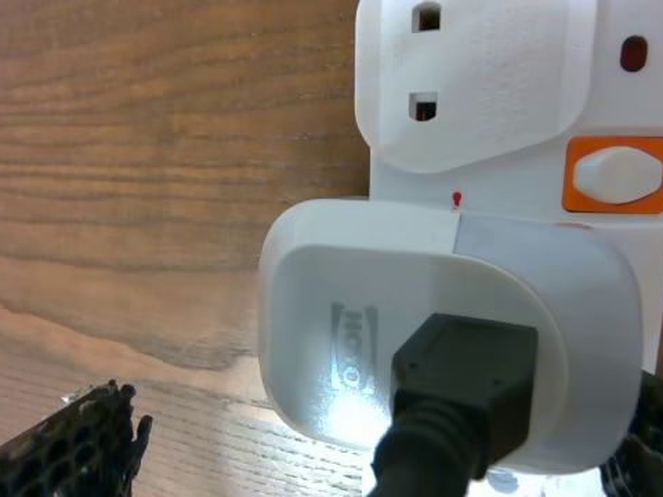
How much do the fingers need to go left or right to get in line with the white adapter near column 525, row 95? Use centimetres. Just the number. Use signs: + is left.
-3.7
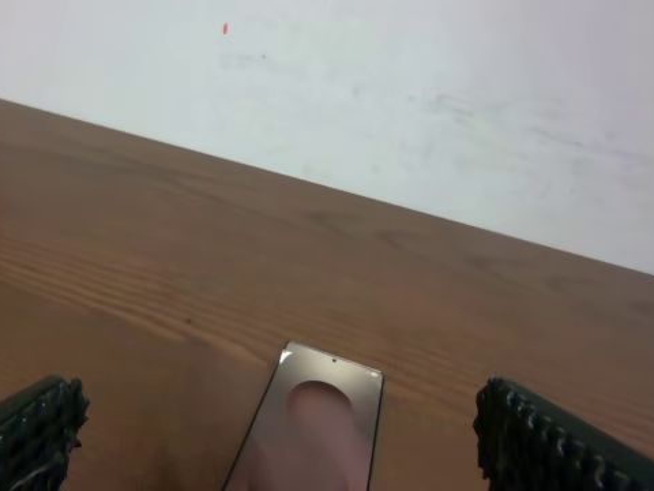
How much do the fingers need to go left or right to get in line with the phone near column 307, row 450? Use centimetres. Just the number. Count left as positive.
-1.6
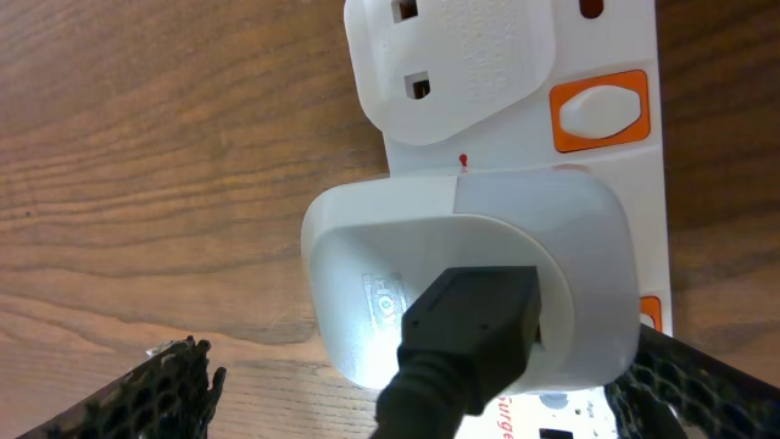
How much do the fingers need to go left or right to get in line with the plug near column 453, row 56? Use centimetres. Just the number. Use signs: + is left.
-1.5
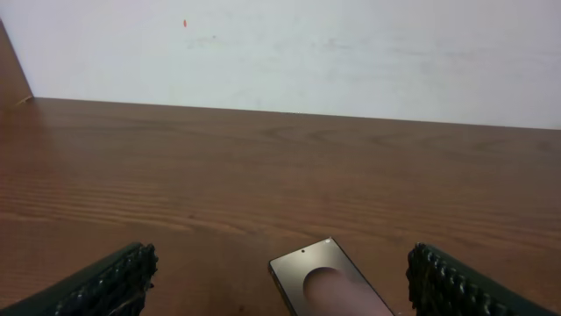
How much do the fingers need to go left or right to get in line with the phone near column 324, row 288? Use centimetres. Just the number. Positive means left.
-3.8
